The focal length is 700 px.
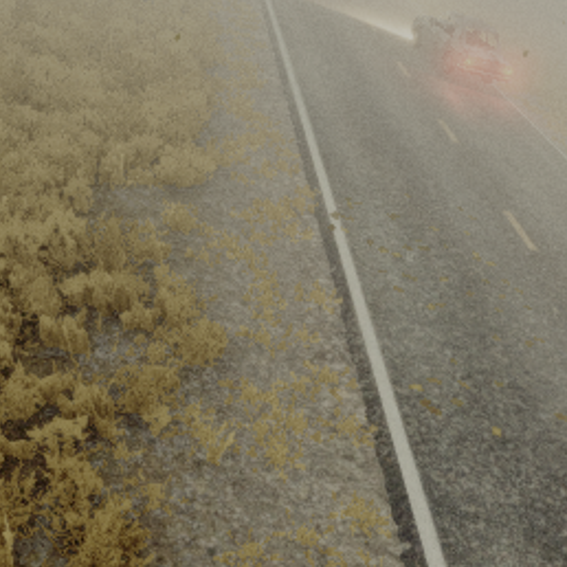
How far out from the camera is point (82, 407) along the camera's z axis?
20.5ft

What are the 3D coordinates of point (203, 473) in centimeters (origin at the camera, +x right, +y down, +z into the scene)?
(-75, 178, 629)

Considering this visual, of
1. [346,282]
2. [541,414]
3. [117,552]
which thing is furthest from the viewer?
[346,282]

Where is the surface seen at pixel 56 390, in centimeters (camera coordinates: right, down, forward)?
(-219, 104, 653)

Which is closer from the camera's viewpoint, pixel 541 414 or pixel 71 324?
pixel 71 324

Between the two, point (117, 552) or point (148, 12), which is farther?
point (148, 12)

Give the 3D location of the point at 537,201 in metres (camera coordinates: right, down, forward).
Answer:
(5.08, -1.51, 15.08)

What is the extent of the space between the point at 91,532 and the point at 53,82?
10237 millimetres

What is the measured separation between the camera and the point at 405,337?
358 inches

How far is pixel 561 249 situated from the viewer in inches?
517

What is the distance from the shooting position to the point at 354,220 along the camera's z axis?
11832 millimetres

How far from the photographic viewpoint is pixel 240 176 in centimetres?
1235

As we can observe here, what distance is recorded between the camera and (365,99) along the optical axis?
1797cm

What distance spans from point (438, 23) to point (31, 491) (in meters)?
22.2

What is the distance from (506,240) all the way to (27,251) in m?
8.17

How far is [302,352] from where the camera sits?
27.8 feet

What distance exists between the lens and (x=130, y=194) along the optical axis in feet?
35.4

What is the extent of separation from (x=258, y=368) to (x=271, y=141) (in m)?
7.05

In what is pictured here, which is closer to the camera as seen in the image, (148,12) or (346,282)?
(346,282)

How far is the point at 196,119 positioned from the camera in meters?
13.2

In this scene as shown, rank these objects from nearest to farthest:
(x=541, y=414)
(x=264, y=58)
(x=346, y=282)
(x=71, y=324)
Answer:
1. (x=71, y=324)
2. (x=541, y=414)
3. (x=346, y=282)
4. (x=264, y=58)

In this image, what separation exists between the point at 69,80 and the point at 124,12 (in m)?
5.53

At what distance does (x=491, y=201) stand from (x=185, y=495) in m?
10.1
